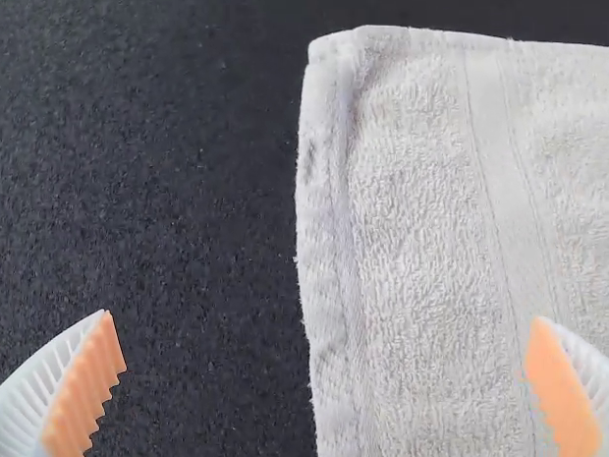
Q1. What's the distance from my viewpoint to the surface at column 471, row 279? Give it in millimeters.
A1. Approximately 171 mm.

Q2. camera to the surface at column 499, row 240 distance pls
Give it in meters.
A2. Depth: 0.175 m.

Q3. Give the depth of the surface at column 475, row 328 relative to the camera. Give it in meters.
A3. The camera is 0.165 m from the surface at column 475, row 328.

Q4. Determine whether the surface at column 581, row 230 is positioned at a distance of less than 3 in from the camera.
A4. Nope.

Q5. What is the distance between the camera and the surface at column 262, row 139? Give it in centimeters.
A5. Maybe 20.1 cm.

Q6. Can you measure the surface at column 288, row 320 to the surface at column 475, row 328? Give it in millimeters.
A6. Roughly 61 mm.

